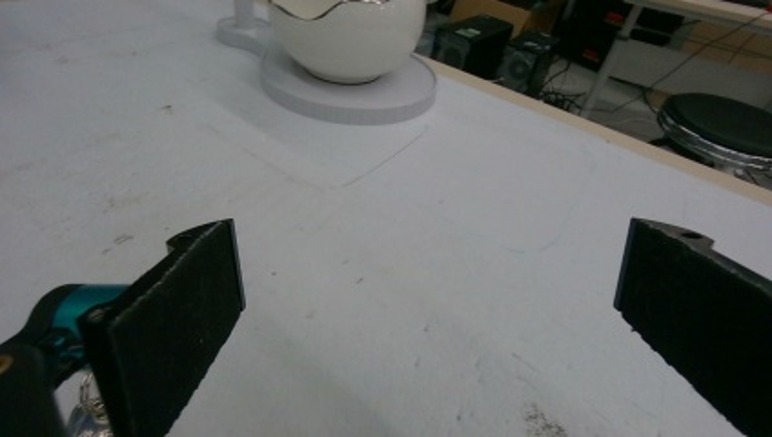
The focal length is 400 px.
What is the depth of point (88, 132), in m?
0.275
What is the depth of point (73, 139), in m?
0.267
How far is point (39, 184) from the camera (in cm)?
23.1
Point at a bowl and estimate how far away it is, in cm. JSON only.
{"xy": [350, 39], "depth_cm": 29.9}
